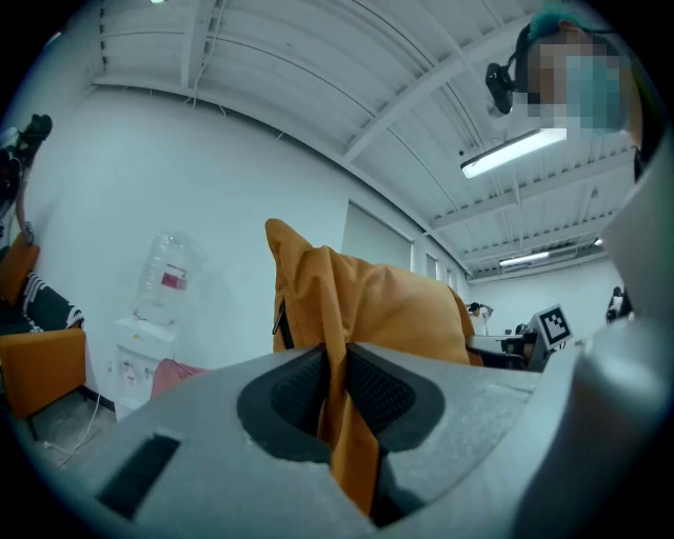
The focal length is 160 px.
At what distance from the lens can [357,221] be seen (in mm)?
1951

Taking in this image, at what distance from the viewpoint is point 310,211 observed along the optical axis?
56.76 inches

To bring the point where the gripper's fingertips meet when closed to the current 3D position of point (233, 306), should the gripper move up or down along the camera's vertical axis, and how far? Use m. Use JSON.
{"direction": "down", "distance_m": 0.221}

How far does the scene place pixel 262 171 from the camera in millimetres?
1243

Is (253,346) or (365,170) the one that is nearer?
(253,346)

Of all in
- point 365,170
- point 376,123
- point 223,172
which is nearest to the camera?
point 223,172

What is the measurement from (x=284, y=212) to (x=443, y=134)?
1831 millimetres

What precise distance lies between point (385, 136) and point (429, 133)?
1.534ft

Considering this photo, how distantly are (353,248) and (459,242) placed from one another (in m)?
2.780

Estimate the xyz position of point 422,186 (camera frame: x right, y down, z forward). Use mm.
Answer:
(1209, -1114, 1944)

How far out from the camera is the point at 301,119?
131.1 centimetres

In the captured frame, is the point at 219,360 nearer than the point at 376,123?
Yes

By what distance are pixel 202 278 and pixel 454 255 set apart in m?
4.203

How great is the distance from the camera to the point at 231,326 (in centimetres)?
90.1

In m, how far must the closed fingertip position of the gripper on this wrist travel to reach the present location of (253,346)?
1.137

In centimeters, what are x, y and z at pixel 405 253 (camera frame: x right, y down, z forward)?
(113.7, -21.1, 248.8)

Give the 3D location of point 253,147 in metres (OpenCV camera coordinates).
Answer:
(-0.803, -1.139, 1.220)

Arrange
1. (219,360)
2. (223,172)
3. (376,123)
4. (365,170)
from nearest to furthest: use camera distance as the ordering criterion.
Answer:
(219,360) < (223,172) < (376,123) < (365,170)

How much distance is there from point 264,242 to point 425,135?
1934 mm

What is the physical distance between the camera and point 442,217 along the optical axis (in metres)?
2.384

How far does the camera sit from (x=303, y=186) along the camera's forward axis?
57.27 inches

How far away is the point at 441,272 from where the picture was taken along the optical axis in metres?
3.120

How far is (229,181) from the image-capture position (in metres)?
1.060

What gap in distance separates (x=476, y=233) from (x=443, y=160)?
192.7 centimetres

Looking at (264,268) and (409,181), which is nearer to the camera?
(264,268)

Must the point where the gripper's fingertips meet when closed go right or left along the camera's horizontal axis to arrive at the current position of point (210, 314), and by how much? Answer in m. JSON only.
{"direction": "left", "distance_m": 0.823}

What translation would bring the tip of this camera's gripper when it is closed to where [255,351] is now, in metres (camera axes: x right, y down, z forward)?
(-0.567, 0.534, 0.840)
